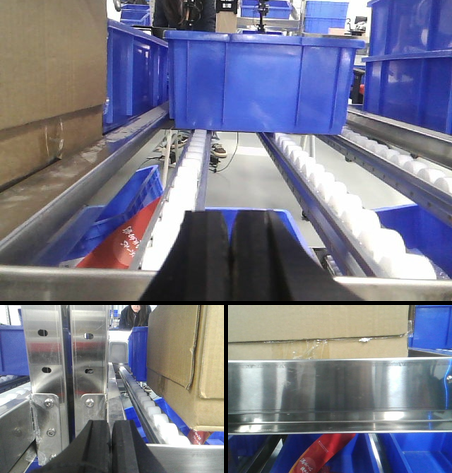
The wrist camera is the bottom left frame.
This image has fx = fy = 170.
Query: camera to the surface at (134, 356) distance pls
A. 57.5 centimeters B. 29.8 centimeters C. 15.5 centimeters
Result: A.
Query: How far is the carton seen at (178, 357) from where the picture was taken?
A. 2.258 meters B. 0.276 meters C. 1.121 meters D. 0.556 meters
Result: B.
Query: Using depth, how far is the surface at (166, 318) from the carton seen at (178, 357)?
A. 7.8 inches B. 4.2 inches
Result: B.
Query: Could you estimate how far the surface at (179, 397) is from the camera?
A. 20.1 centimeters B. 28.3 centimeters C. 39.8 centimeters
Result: B.
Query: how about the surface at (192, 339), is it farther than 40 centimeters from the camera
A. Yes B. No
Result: B.
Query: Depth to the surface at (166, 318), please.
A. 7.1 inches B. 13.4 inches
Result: B.
